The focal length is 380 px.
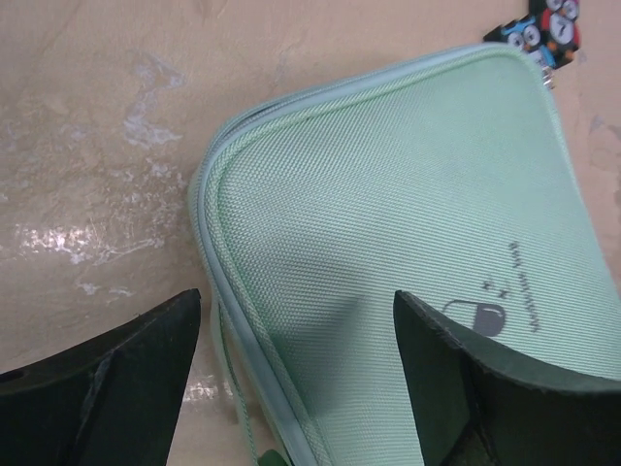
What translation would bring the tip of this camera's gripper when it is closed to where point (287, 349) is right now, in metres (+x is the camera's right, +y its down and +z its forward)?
(-0.003, 0.020, 0.001)

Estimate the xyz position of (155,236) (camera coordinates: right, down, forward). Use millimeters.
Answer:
(-95, 0, 222)

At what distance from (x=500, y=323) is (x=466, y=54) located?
0.141 metres

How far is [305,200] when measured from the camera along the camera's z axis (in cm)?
15.7

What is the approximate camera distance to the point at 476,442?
75mm

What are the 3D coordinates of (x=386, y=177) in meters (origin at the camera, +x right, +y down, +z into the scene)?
(0.032, -0.027, 0.173)

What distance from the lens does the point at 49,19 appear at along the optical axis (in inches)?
8.22

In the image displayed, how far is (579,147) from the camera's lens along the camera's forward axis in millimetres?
376

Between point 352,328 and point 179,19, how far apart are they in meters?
0.216

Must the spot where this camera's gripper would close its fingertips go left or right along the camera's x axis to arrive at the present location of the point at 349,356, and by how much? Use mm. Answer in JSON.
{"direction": "right", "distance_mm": 22}

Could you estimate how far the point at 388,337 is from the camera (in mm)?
167

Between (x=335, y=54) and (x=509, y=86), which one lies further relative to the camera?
(x=335, y=54)

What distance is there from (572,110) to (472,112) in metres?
0.262

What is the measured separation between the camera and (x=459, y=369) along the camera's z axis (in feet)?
0.271

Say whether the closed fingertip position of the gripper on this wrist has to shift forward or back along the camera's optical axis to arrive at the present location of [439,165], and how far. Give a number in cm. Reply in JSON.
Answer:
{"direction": "forward", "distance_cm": 3.5}

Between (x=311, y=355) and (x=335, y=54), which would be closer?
(x=311, y=355)

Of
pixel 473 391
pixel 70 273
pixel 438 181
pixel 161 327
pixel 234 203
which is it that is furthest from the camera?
pixel 70 273

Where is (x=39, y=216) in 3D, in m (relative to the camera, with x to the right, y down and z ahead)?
(-0.149, -0.010, 0.200)

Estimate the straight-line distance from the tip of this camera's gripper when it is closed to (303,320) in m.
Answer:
0.011

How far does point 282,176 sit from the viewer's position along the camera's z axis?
0.506 ft

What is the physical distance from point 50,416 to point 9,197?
0.183m

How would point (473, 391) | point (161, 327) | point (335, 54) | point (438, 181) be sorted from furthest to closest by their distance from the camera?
point (335, 54)
point (438, 181)
point (161, 327)
point (473, 391)

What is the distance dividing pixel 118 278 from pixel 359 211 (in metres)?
0.143

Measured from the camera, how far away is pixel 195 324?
0.141m

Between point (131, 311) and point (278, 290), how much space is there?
114 millimetres

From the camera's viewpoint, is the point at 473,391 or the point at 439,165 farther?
the point at 439,165

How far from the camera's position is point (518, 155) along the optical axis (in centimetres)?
20.4
